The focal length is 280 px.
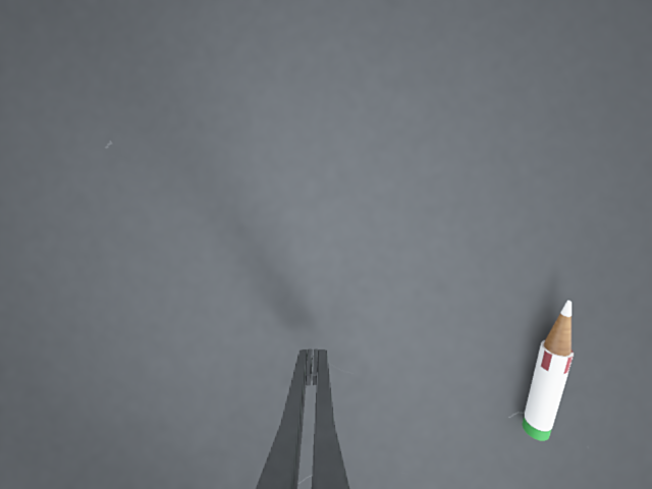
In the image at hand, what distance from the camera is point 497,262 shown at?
15.6 centimetres

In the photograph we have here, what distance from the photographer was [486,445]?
212 mm

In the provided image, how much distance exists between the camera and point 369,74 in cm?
12.1

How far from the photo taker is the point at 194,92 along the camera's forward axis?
119mm

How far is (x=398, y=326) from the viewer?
0.168 meters

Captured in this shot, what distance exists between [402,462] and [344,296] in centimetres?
15.4

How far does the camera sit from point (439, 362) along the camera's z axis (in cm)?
18.0

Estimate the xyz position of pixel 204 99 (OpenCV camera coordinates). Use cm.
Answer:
(-5.2, -6.3, 12.1)

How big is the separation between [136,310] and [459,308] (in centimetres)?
18.5

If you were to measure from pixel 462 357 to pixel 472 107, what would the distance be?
14.6cm

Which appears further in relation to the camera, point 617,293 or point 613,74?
point 617,293

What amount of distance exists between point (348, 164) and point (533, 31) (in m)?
0.094

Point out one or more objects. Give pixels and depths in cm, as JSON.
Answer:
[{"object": "marker", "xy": [549, 377], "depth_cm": 17.2}]

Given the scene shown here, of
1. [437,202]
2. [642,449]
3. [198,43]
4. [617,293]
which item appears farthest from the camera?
[642,449]

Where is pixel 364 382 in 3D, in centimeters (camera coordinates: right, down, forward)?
(2.5, 9.0, 18.3)

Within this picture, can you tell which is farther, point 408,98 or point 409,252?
point 409,252

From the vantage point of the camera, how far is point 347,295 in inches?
6.26

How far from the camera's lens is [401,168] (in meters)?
0.135
